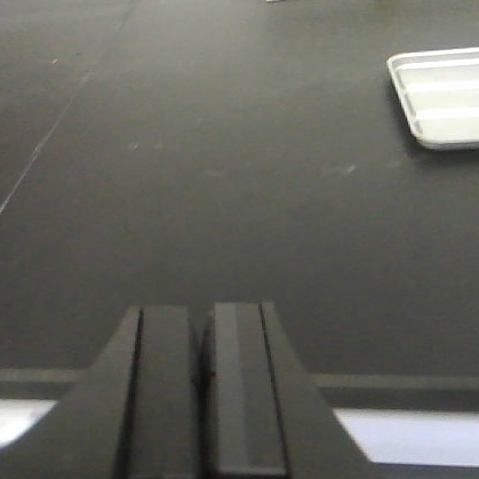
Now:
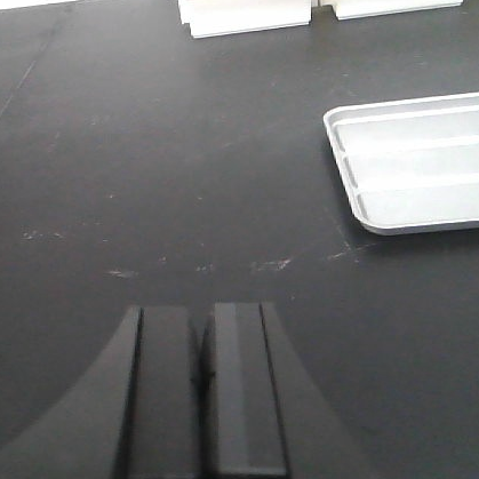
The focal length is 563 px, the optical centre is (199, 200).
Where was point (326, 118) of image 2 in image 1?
[389, 62]
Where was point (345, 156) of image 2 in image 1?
[406, 92]
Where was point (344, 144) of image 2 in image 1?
[405, 84]
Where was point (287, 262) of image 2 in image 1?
[352, 168]
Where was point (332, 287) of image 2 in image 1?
[389, 185]
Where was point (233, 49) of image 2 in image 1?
[304, 10]
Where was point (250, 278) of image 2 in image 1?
[320, 178]
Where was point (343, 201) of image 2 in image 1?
[403, 126]
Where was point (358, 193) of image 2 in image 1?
[416, 120]
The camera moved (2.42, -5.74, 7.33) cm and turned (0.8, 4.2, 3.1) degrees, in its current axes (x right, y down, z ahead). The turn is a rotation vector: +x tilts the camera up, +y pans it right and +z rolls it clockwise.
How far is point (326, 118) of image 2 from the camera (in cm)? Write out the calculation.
Match in image 1: (389, 62)
Lens distortion: small
Without the rotation = (389, 62) rotated by (-0.8, -4.2, -3.1) degrees = (336, 64)
Disparity in y = 64 − 118 = -54 px
Pixels from centre = 64 − 200 = -136 px
Depth = (focal length × move down − pixels from centre × move ahead) ÷ disparity = (563 × (-5.74) − (-136) × 7.33) ÷ (-54) = (-3231.62 − (-996.88)) ÷ (-54) = -2234.74 ÷ (-54) = 41.4 cm
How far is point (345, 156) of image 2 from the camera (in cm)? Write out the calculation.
Match in image 1: (406, 92)
Lens distortion: small
Without the rotation = (406, 92) rotated by (-0.8, -4.2, -3.1) degrees = (354, 93)
Disparity in y = 93 − 156 = -63 px
Pixels from centre = 93 − 200 = -107 px
Depth = (focal length × move down − pixels from centre × move ahead) ÷ disparity = (563 × (-5.74) − (-107) × 7.33) ÷ (-63) = (-3231.62 − (-784.31)) ÷ (-63) = -2447.31 ÷ (-63) = 38.8 cm
